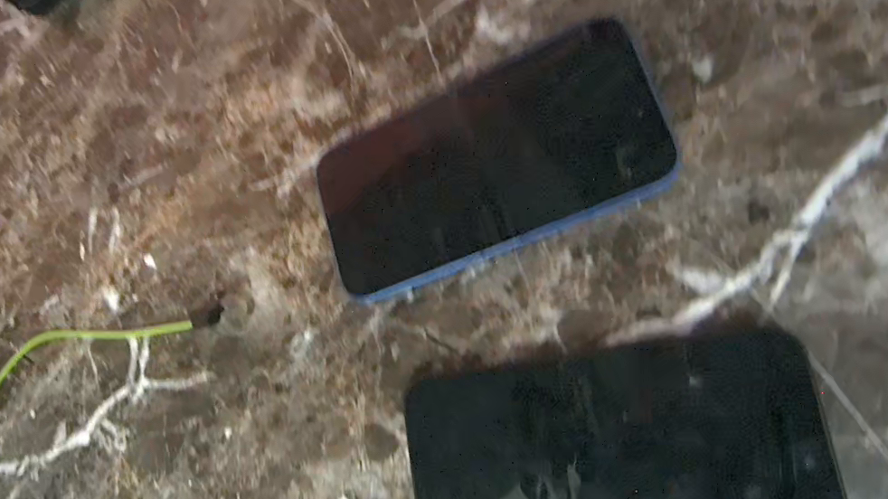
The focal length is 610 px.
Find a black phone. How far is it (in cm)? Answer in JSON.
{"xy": [606, 456], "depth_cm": 22.4}
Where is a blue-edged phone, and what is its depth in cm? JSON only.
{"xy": [546, 144], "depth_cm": 24.8}
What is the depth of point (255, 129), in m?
0.313
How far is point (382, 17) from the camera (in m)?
0.295
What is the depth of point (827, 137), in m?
0.218
